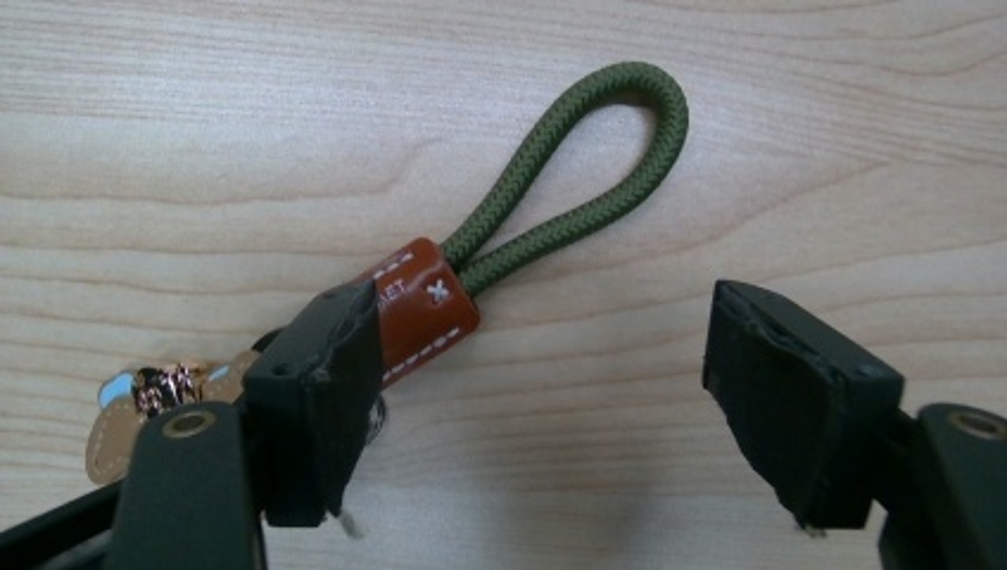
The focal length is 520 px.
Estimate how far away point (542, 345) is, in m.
0.13
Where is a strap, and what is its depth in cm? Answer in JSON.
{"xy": [637, 79], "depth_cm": 11.5}
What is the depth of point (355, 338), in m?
0.08
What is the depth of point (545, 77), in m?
0.12
